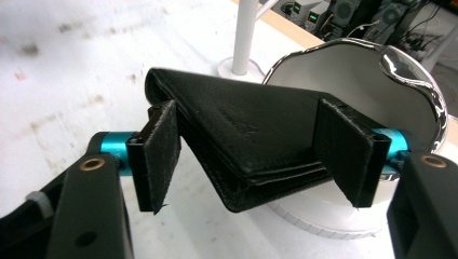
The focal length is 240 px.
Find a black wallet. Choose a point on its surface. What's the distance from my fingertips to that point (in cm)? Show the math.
Where the fingertips would meet: pixel (247, 143), depth ~ 11.2 cm
Black wallet: pixel (245, 148), depth ~ 10.4 cm
Forward = object depth - fingertip depth = 10.4 - 11.2 = -0.8 cm
Right of the fingertips ~ -0.1 cm
Down from the fingertips ~ 0.2 cm
Distance = sqrt(forward**2 + right**2 + down**2) = sqrt((-0.8)**2 + (-0.1)**2 + 0.2**2) = 0.8 cm
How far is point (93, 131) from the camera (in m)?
0.247
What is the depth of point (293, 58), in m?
0.206
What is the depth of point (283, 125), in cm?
13.5
